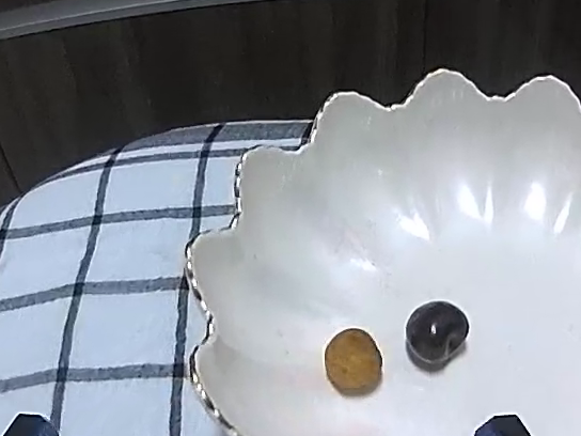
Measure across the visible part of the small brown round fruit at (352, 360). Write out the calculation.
Actual size ≈ 2.9 cm
Edges: (352, 328), (352, 393)
Size in pixels = 393 − 328 = 65 px
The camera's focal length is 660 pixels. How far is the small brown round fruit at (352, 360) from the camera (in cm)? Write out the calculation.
Depth = focal length × actual size / size in pixels = 660 × 2.9 / 65 = 29.4 cm
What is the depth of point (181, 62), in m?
0.78
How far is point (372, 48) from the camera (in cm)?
78.1
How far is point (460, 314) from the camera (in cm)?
28.6
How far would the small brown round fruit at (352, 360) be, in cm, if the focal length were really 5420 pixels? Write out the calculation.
Depth = focal length × actual size / size in pixels = 5420 × 2.9 / 65 = 241.8 cm
